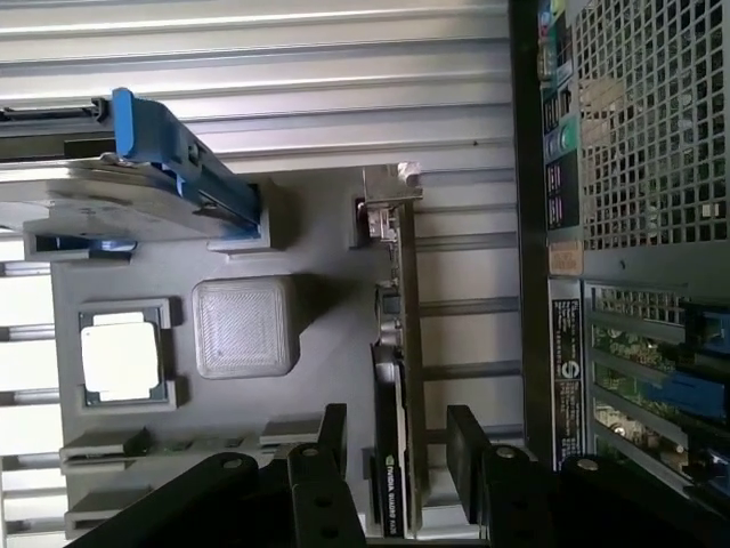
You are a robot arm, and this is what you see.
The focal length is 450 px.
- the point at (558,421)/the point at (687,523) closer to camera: the point at (687,523)
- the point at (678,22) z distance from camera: 14 centimeters
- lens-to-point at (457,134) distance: 27 centimeters
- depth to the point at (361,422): 27 centimeters
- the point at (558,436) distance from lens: 26 centimeters
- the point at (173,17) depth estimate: 27 centimeters
